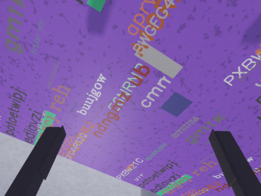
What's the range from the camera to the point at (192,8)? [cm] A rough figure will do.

11

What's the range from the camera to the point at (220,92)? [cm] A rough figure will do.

14

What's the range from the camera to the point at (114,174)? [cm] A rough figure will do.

24

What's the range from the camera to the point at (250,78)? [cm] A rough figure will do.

13

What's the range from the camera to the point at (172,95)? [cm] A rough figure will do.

15

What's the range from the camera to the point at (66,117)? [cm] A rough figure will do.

18

